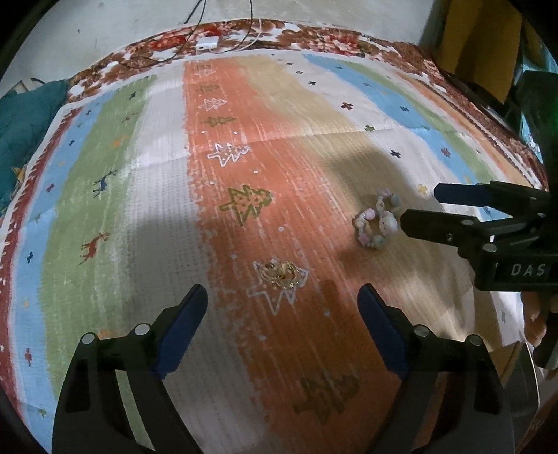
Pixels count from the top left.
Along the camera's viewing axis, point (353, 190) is 188 millimeters out.
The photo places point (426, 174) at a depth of 218 millimeters.
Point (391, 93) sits 366 millimeters from the camera.
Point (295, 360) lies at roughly 111 millimeters from the camera.
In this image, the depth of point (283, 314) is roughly 126 millimeters.
